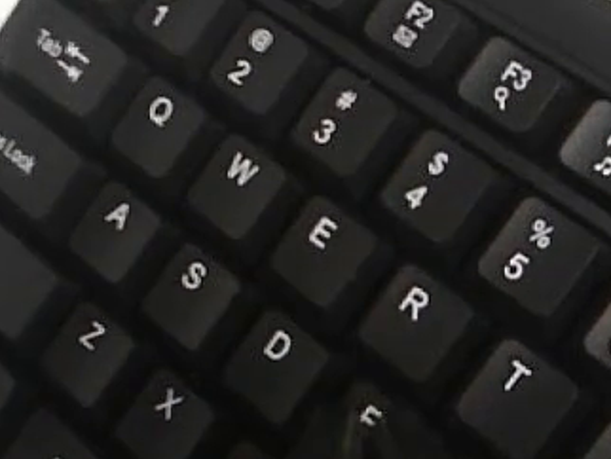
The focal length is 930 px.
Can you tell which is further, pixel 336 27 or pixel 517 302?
pixel 336 27

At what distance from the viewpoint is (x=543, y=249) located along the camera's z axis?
0.137 meters

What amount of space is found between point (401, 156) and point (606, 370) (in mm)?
46

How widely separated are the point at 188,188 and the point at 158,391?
3.5cm

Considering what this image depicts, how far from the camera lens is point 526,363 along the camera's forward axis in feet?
0.443

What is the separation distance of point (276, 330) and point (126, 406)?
3.0cm

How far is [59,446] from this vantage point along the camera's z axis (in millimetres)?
162

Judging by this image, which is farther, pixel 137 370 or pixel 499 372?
pixel 137 370

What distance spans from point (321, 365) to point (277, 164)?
0.112ft

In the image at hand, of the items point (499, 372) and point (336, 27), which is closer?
point (499, 372)

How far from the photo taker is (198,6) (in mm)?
165

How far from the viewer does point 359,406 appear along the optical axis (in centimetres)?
14.3

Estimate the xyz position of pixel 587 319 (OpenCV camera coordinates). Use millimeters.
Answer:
(41, 13, 134)

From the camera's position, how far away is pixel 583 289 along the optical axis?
13.5 centimetres

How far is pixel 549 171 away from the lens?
14.1cm

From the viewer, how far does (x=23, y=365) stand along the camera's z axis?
0.551 ft

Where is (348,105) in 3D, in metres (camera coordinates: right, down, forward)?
(0.007, -0.020, 0.152)

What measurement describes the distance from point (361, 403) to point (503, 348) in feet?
0.078

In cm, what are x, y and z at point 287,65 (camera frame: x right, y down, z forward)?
(-0.3, -2.7, 15.7)

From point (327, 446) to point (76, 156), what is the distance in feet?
0.288

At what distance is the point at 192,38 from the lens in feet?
0.540
